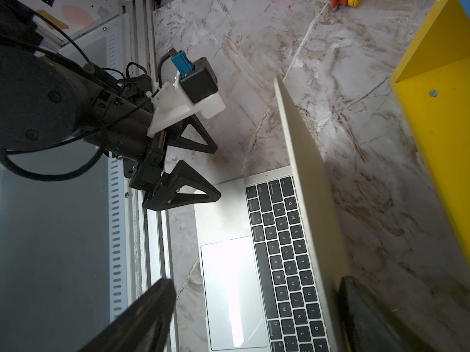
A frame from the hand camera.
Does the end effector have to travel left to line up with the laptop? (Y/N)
N

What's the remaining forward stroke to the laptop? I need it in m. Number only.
0.14

